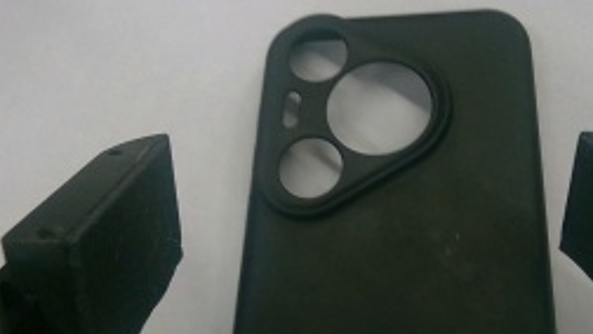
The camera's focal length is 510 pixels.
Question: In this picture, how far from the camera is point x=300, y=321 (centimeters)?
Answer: The depth is 12.4 centimeters.

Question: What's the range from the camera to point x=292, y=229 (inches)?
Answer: Roughly 5.2 inches from the viewpoint.

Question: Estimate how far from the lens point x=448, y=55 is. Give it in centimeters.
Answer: Looks like 14.4 centimeters.

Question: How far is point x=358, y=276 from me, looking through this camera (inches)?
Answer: Depth: 4.9 inches.

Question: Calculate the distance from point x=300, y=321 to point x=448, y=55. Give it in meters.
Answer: 0.084 meters or so.

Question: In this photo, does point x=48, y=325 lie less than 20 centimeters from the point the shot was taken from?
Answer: yes

